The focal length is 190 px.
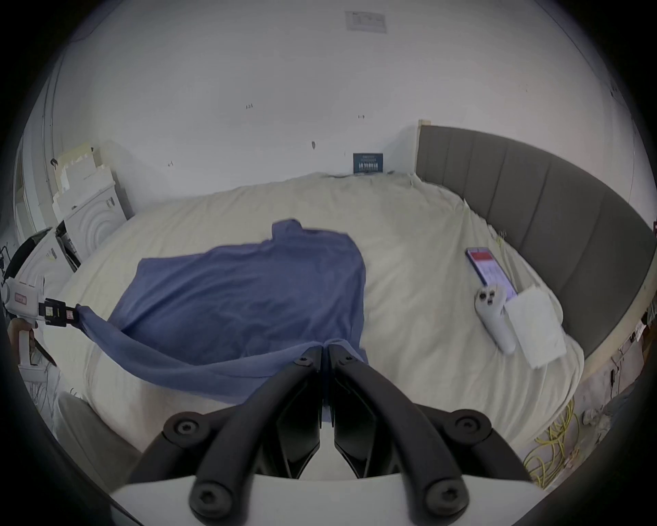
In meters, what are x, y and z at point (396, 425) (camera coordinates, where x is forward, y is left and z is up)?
(0.043, -0.020, -0.049)

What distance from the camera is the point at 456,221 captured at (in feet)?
1.561

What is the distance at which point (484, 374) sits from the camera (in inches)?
7.61

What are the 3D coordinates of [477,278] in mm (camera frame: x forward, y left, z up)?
(334, -313, -31)

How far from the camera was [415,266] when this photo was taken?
371mm

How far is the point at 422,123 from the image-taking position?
78.0 cm

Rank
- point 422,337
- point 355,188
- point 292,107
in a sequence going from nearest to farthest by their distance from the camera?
1. point 422,337
2. point 355,188
3. point 292,107

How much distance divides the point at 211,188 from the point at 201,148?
0.276m

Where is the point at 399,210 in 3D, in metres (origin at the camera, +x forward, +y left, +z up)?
(0.558, -0.217, 0.163)

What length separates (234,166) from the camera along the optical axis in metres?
0.988

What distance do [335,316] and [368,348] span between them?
70 millimetres

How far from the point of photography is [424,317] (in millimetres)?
286

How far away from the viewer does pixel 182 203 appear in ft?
2.993

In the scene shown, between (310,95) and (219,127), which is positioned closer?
(310,95)

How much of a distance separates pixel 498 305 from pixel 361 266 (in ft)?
0.865

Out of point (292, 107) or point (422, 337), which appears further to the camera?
point (292, 107)

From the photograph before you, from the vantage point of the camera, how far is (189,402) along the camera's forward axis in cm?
18.9

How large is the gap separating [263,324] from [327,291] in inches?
4.74

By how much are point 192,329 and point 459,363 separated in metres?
0.443

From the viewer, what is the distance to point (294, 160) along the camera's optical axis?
999 mm

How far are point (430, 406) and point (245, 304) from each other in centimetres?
33.5

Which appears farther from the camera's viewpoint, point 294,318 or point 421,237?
point 421,237

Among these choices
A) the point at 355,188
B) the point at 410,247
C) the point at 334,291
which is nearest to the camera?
the point at 334,291
